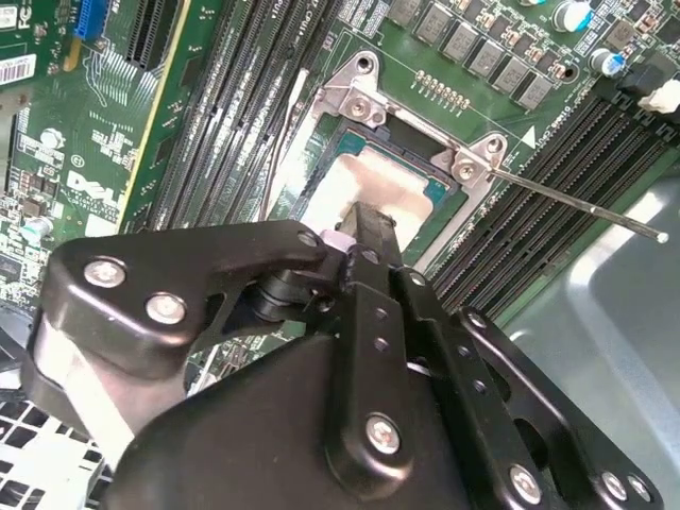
depth from camera for pixel column 131, row 409
Answer in centimetres. No need to be exact. Number only.
6

Does the gap between the lens and pixel column 313, row 260 exceed 23 cm? (Y/N)
N

Which of the two, pixel column 538, row 395 or pixel column 565, row 168, is further from the camera?
pixel column 565, row 168

depth of pixel column 598, row 39
Answer in centimetres. No need to be exact. Number only.
14

Not the pixel distance, the real one: how far is pixel column 565, row 168 from pixel column 131, row 409? Answer in centimetres. No need to be exact. Number only.
16

Work out how far pixel column 166, row 114 is from the camera's viewpoint. Answer in centimetres. No need to be exact. Number only.
13

Camera-to-pixel column 596, row 50 range? Answer in centimetres. No need to be exact. Number only.
14

